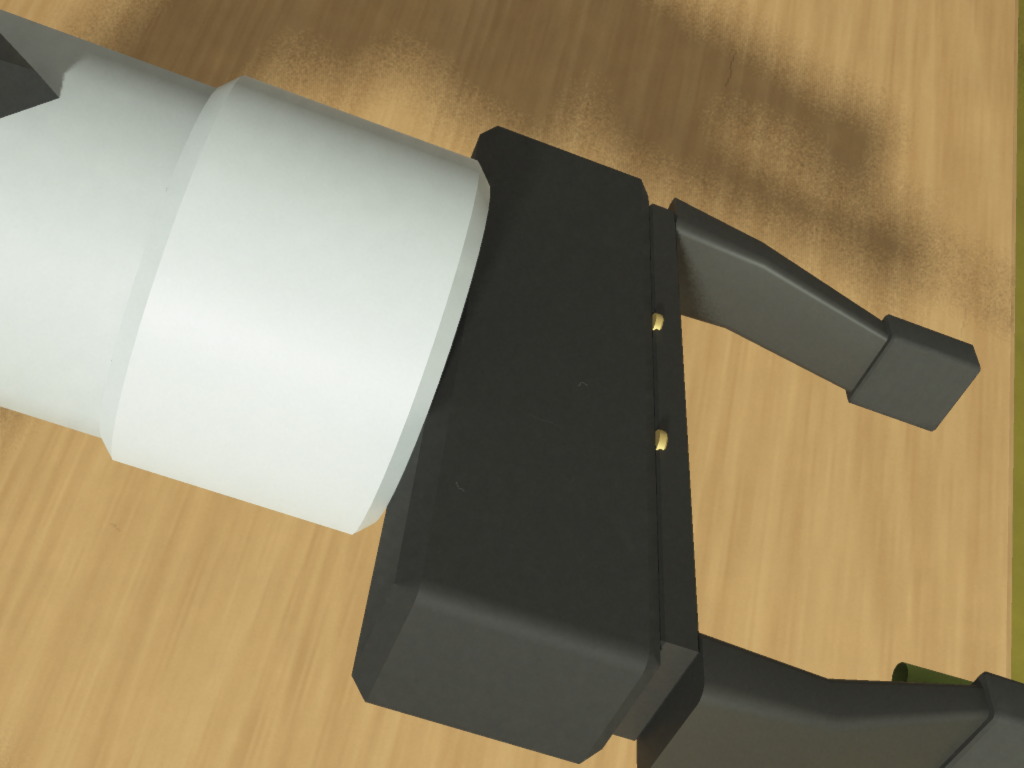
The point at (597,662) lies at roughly 0.177 metres from the camera.
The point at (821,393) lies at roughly 0.448 metres from the camera.
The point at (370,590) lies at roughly 0.198 metres from the camera.
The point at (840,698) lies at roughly 0.189 metres from the camera.
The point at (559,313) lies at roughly 0.231 metres from the camera.
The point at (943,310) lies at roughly 0.465 metres from the camera.
